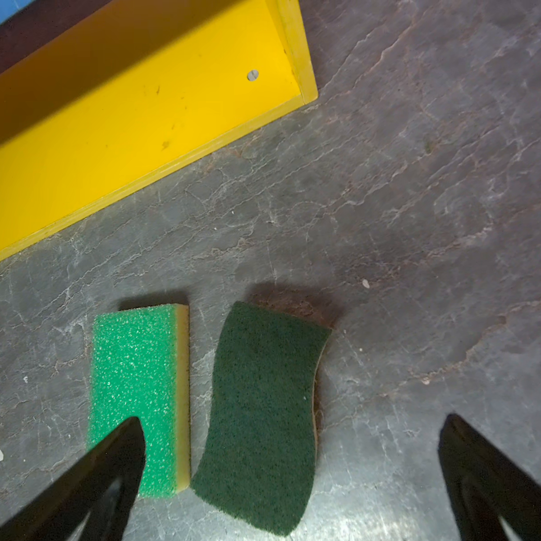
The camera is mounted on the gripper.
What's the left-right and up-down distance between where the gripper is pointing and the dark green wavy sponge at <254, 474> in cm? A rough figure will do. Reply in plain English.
The alignment correction needed for the dark green wavy sponge at <254, 474> in the tool frame is 2 cm to the left and 9 cm down.
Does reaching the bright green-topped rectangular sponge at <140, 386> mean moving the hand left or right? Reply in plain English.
To center on the bright green-topped rectangular sponge at <140, 386>, the arm must translate left.
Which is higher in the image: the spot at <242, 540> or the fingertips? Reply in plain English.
In the image, the fingertips appear higher than the spot at <242, 540>.
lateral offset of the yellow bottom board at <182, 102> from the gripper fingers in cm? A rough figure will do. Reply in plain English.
Compared with the fingertips, the yellow bottom board sits off to the side by 8 cm to the left.
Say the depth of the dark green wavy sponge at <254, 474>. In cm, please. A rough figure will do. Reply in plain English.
Seen from the camera, the dark green wavy sponge at <254, 474> lies at a depth of 17 cm.
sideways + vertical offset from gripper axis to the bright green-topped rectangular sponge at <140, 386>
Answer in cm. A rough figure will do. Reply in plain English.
To center the bright green-topped rectangular sponge at <140, 386> on the tool axis, the gripper moves 10 cm to the left and 8 cm down.
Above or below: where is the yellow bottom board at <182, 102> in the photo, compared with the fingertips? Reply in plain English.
The yellow bottom board at <182, 102> appears above the fingertips in the photo.
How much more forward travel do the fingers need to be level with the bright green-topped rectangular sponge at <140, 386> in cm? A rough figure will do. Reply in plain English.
For the fingertips to be even with the bright green-topped rectangular sponge at <140, 386>, the arm must advance 9 cm.
